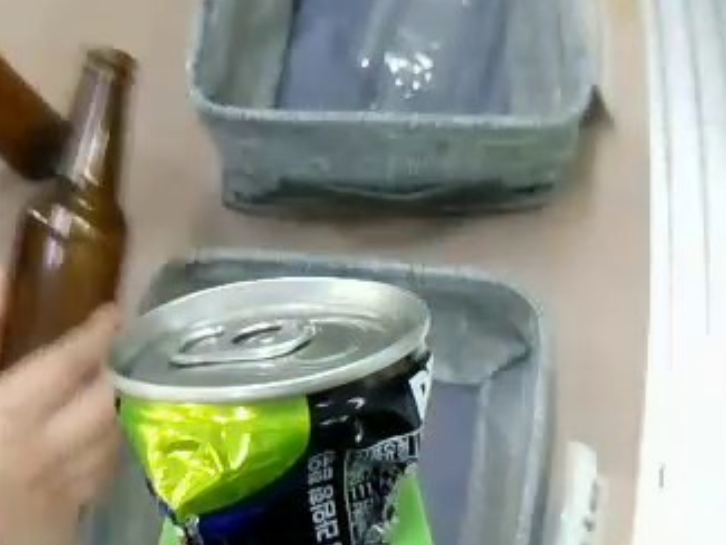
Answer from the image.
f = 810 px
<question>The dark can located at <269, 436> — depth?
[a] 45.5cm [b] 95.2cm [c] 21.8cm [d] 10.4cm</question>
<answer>[d]</answer>
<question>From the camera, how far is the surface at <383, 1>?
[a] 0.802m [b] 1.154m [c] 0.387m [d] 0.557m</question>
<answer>[d]</answer>
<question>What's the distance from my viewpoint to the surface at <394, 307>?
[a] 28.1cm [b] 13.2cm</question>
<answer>[b]</answer>
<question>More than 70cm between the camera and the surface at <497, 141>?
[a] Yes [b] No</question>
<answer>[b]</answer>
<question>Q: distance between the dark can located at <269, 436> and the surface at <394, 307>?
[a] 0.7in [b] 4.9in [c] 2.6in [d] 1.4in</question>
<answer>[d]</answer>
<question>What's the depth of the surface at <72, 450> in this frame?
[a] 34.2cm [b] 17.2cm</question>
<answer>[a]</answer>
